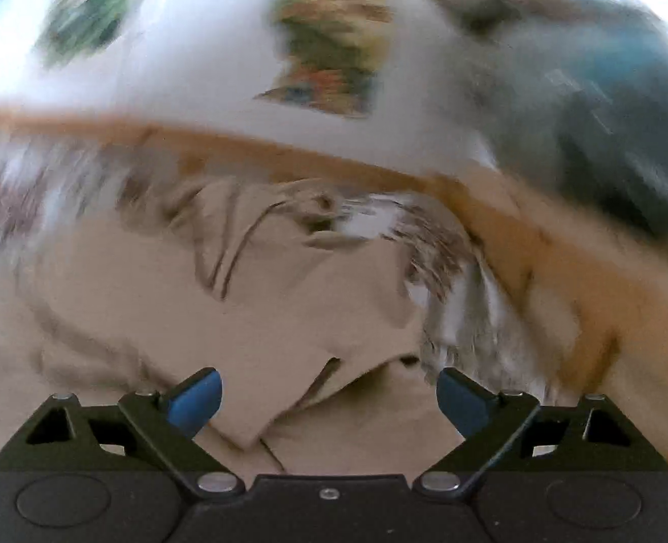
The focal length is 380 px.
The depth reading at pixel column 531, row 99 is 435 millimeters.
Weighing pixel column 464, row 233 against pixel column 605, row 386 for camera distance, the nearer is pixel column 605, row 386.
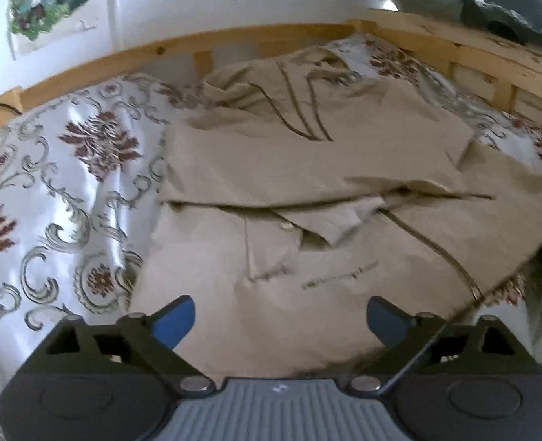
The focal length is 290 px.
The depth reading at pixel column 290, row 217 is 343 millimeters.
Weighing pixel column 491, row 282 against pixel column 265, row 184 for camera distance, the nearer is pixel column 491, row 282.
